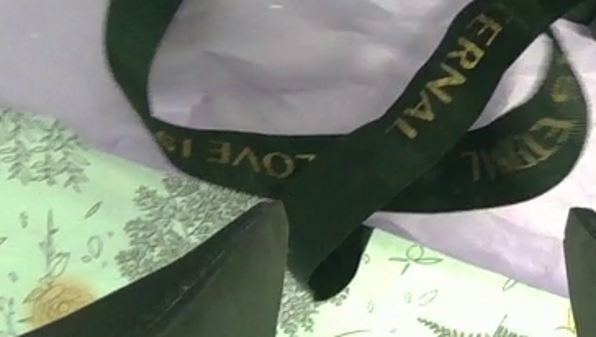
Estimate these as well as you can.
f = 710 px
Question: In this picture, how far from the camera is the spot at pixel 434,246?
Answer: About 227 millimetres.

Question: Check: the spot at pixel 298,226 nearer than 400 millimetres to camera? True or false?
Answer: True.

Question: distance from camera to the spot at pixel 198,324?
Answer: About 99 millimetres.

Question: Depth ordering question: the spot at pixel 7,100 in front of the spot at pixel 117,234 relative to the camera? True or false?
Answer: True.

Question: What's the straight distance from the spot at pixel 434,246 over to the spot at pixel 117,234?
Answer: About 131 millimetres.

Question: Who's closer to the camera, the spot at pixel 76,303 or the spot at pixel 275,195?
Answer: The spot at pixel 275,195.

Question: need distance the spot at pixel 7,100 to the spot at pixel 198,324
Answer: About 141 millimetres.

